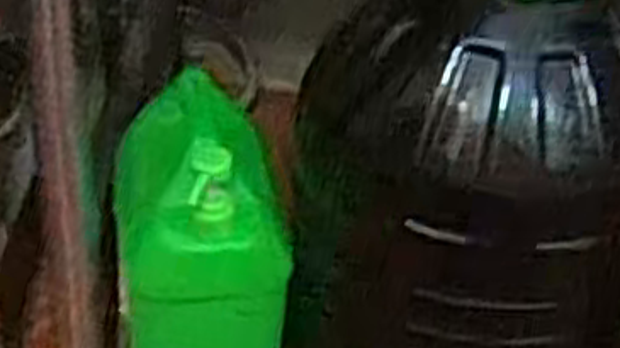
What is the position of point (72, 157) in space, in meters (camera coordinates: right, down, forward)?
(-0.171, -0.012, 0.873)

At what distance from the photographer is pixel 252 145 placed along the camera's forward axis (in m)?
0.860

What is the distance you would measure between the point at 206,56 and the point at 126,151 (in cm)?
37.8

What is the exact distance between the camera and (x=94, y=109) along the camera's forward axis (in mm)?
886

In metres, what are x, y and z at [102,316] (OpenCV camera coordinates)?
(-0.169, 0.117, 0.989)

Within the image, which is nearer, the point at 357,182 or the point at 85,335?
the point at 357,182

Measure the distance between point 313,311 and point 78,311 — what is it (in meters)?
0.199

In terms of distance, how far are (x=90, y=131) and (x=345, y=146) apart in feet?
0.604

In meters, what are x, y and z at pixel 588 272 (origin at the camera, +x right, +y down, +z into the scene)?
(0.212, 0.075, 0.952)

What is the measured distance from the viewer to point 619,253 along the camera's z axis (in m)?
0.948

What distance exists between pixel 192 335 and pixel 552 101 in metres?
0.340

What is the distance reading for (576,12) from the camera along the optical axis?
73.6 cm

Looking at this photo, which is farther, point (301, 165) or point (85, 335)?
point (85, 335)

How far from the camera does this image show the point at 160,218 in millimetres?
857

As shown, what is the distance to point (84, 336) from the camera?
1.011m

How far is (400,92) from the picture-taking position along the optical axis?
0.806m

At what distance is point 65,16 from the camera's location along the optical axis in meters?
0.790

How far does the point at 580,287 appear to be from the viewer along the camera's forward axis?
0.959 metres

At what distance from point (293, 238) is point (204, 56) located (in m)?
0.382

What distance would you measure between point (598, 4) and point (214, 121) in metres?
0.273
